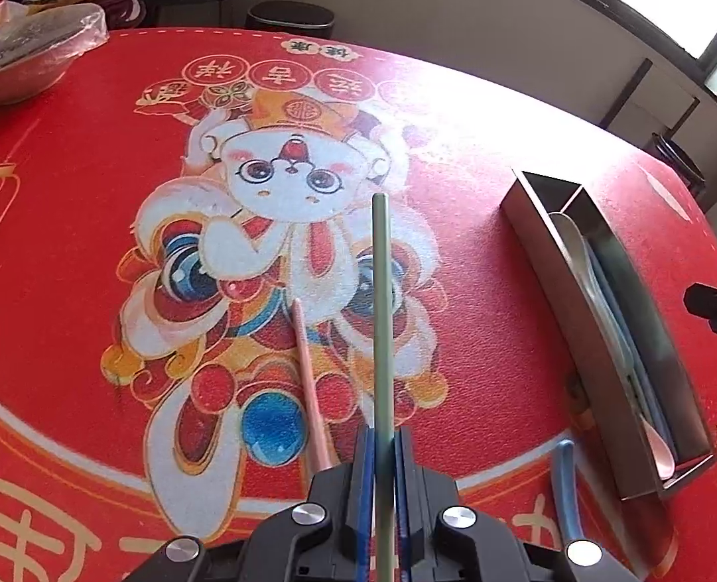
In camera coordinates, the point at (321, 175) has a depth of 31 centimeters.
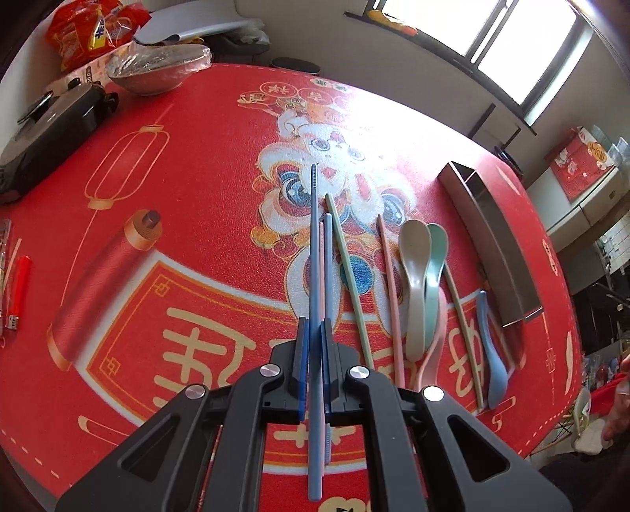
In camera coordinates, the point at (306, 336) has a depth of 10 centimeters.
